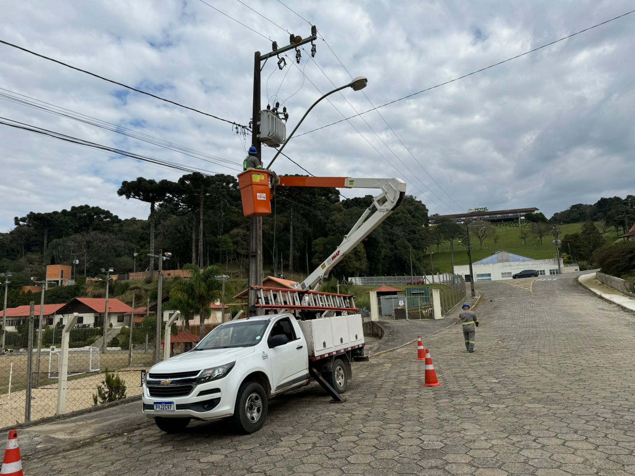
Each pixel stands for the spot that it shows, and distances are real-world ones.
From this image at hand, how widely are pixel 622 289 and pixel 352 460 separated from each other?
36074 mm

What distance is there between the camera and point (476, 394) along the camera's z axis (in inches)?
314

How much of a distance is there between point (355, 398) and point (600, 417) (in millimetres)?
4214

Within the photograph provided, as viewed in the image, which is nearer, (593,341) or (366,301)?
(593,341)

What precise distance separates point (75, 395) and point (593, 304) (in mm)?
29977

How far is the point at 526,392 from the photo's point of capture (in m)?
7.96

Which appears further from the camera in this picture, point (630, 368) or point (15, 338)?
point (15, 338)

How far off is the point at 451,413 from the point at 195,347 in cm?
455

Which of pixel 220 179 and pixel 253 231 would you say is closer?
pixel 253 231

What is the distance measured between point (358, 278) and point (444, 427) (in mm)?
60543

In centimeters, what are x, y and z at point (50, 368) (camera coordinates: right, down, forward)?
(-1447, 707, 2325)

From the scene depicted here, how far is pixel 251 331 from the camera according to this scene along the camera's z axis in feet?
24.9

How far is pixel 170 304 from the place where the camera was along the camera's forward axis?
29484mm

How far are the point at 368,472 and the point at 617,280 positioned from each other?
38.1 m

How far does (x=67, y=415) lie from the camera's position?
28.1ft

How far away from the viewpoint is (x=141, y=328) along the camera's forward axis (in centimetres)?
3691

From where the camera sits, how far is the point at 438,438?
5488 millimetres

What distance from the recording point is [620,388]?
776 cm

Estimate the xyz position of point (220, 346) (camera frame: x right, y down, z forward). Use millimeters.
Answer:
(-1689, 1888, 7434)

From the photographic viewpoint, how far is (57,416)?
8492 millimetres

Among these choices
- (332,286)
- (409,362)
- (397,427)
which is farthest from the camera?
(332,286)

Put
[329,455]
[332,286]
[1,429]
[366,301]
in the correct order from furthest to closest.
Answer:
[366,301] → [332,286] → [1,429] → [329,455]

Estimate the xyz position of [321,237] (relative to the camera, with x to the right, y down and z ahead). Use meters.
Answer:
(0.75, -0.18, 77.00)
